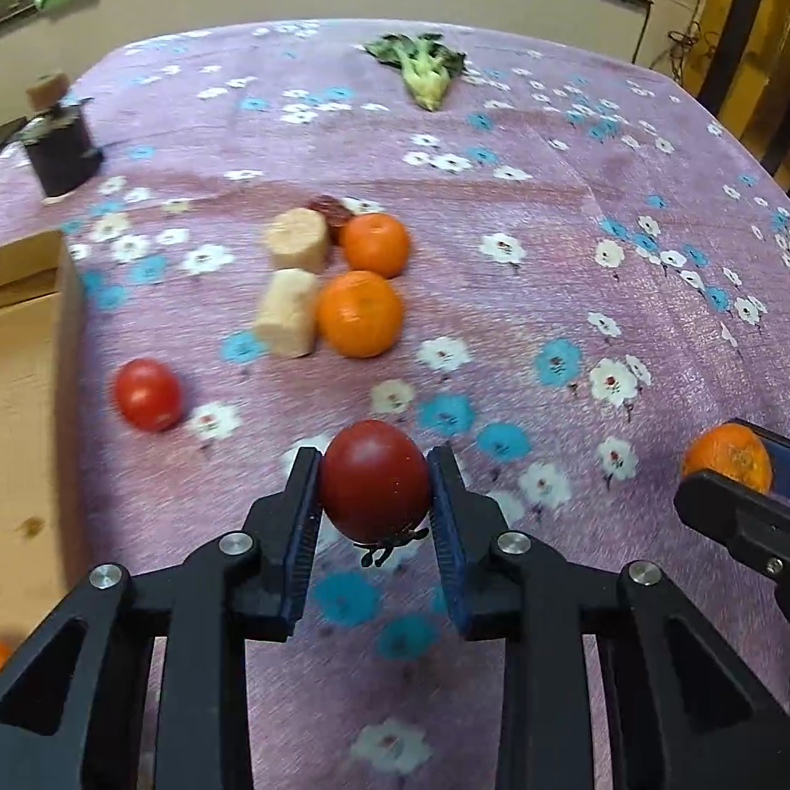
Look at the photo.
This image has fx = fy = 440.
**If an outpainting tool extended the scene outward past the red tomato at [373, 470], away from the cork lid, which border would grow, left or right?**
right

**Suppose the red tomato at [373, 470] is centered in the frame; which way should the camera turn to center the cork lid instead, right or left?**
left

**Scanning this photo from top to bottom, which do you reach first, the red tomato at [373, 470] or the cork lid?**
the cork lid

**Sorting the cork lid and the red tomato at [373, 470] by pixel row counted from the top, smallest first, which ends up first in the list: the cork lid or the red tomato at [373, 470]?**
the cork lid

